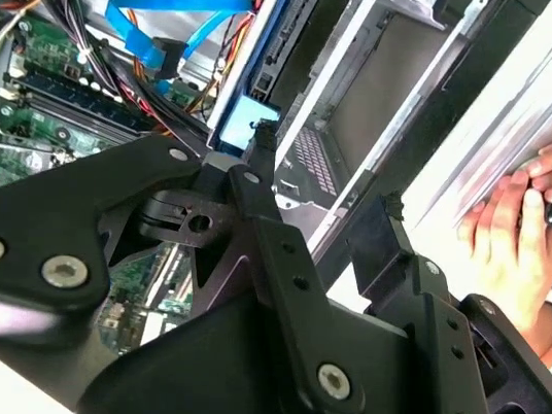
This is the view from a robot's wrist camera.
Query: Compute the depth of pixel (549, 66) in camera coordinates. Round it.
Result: About 36 cm
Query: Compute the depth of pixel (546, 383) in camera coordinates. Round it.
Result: About 9 cm
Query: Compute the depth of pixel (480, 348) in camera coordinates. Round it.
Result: About 10 cm
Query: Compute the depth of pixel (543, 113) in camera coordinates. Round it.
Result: About 38 cm
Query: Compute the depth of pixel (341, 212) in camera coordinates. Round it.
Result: About 22 cm
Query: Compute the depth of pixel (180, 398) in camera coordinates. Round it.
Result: About 6 cm
